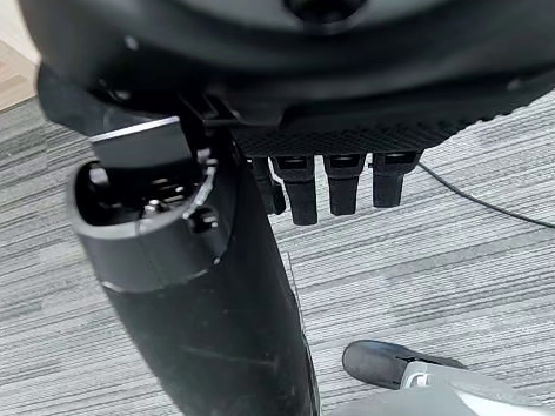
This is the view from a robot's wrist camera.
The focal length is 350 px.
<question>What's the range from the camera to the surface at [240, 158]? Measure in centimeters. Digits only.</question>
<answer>6.7</answer>
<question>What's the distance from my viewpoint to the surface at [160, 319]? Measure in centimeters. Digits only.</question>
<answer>6.4</answer>
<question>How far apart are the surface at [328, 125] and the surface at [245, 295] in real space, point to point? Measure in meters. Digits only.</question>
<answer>0.035</answer>
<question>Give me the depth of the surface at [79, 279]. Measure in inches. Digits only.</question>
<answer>28.4</answer>
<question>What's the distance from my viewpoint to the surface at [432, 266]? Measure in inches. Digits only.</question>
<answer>21.5</answer>
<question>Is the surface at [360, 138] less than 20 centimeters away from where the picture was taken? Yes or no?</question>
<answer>Yes.</answer>
